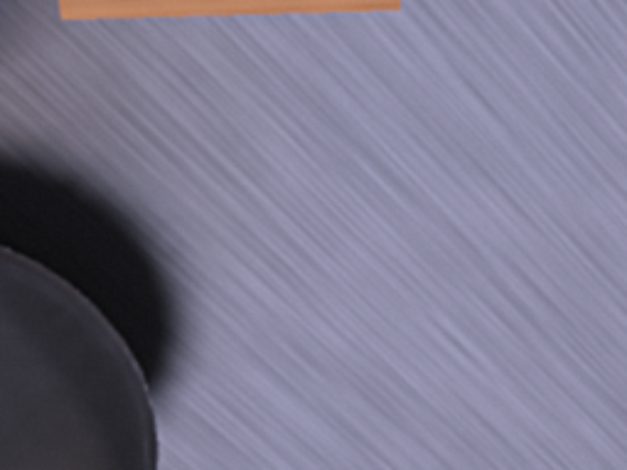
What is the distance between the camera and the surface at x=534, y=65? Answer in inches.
approx. 11.3 in
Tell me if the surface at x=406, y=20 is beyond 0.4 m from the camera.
no
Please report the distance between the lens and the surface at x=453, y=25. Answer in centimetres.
approx. 28.3 cm
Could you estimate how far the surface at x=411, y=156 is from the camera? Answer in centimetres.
approx. 29.9 cm
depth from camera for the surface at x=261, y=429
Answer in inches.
approx. 13.5 in
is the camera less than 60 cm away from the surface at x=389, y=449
yes
